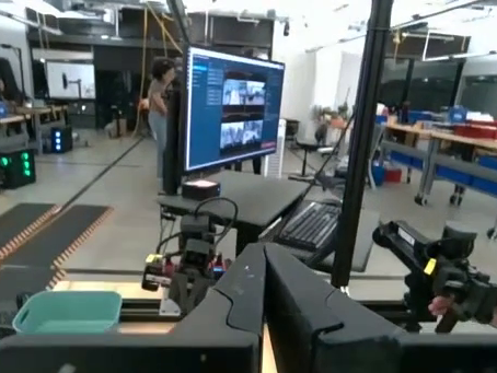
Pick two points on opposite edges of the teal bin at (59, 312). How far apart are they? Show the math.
Physical size: about 21.0 cm
Endpoints: (19, 312), (119, 312)
Size in pixels = 119 - 19 = 100 px
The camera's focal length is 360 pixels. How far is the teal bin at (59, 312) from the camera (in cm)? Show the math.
Distance from the camera = focal length * physical size / size in pixels = 360 * 21.0 / 100 = 75.6 cm
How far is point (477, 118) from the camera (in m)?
4.23
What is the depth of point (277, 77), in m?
1.59
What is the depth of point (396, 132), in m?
5.43
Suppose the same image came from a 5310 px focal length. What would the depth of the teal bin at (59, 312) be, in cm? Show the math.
Distance from the camera = focal length * physical size / size in pixels = 5310 * 21.0 / 100 = 1115.1 cm
